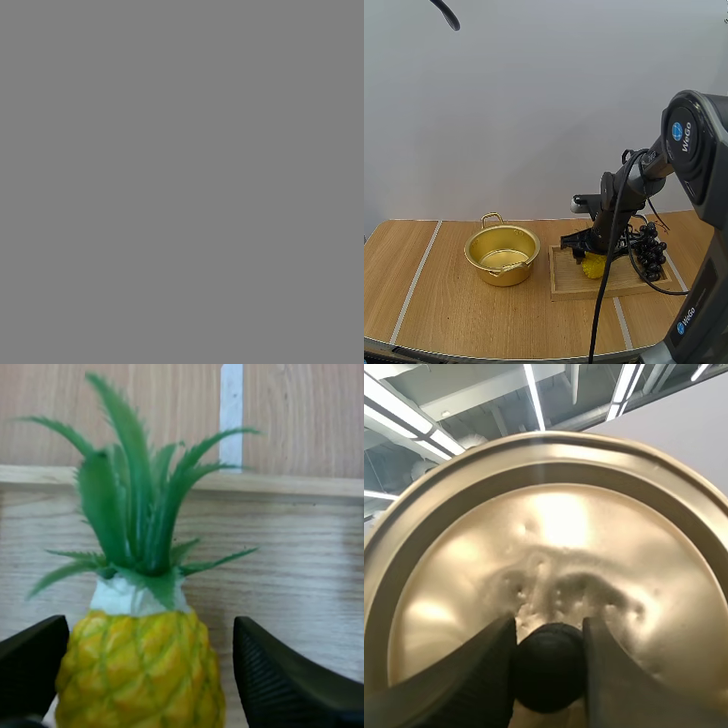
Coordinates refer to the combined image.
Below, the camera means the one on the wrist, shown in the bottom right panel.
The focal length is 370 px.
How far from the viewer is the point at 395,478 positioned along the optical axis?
319.0 centimetres

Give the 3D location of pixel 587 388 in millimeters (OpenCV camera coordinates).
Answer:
(419, -1586, 3594)

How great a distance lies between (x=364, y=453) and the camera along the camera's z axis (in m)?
3.014

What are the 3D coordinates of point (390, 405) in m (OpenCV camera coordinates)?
(-0.642, -0.586, 1.586)

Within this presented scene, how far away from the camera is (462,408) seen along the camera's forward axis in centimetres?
289.9

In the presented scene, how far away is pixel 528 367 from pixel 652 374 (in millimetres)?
1496

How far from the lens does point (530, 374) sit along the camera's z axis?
9.108ft

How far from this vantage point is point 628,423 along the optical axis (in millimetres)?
457

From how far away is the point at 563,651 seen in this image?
11.7 centimetres

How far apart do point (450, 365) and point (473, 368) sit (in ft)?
0.533

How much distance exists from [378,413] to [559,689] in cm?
175.4

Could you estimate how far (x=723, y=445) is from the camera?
16.70 inches

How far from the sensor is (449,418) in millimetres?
3267

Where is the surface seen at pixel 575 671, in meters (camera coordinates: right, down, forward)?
(0.010, 0.040, 0.116)

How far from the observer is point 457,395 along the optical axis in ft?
8.987
